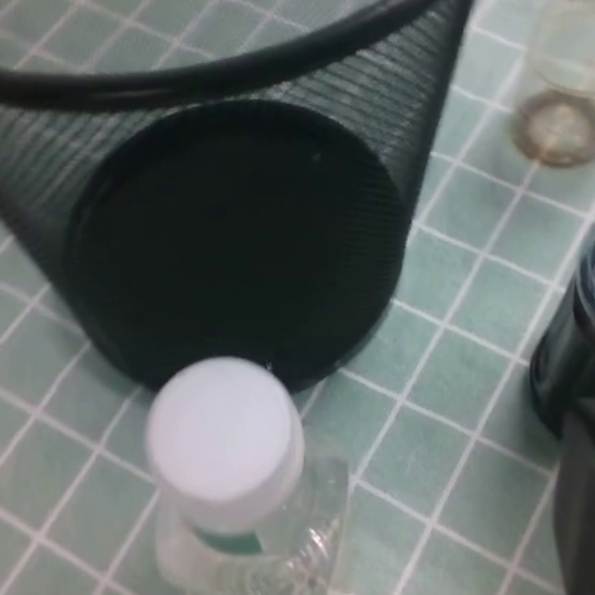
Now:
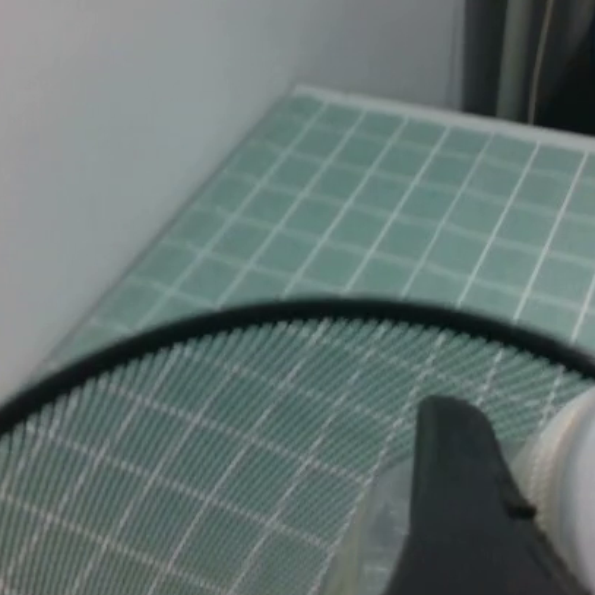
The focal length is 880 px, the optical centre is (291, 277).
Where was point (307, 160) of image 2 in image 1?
out of view
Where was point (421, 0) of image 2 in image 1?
out of view
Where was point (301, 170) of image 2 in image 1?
out of view
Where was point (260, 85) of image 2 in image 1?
out of view
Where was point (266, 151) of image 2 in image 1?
out of view
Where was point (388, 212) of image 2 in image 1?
out of view
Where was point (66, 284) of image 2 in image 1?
out of view
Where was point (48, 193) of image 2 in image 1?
out of view
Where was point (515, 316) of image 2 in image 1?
out of view
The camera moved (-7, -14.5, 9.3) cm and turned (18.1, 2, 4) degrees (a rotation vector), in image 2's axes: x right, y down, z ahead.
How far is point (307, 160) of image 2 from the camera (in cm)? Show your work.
Same point in image 1: out of view, so can't triangulate
Depth by eye ≈ 76.3 cm
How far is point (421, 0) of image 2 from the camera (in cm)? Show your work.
Same point in image 1: out of view, so can't triangulate
Depth by eye ≈ 103.2 cm
